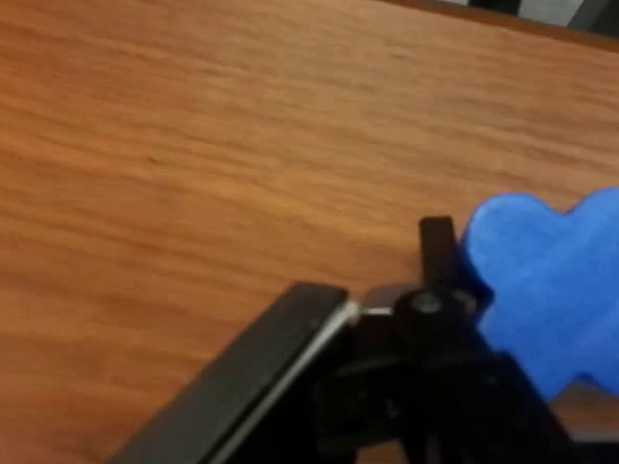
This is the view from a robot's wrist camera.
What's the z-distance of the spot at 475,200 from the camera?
19.0 cm.
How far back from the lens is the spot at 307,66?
19.8 cm.
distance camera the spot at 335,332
11.7 cm.
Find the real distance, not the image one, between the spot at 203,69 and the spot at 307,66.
2.7 cm.
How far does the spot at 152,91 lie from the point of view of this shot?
20.4 cm.
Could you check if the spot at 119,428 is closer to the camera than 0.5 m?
Yes.
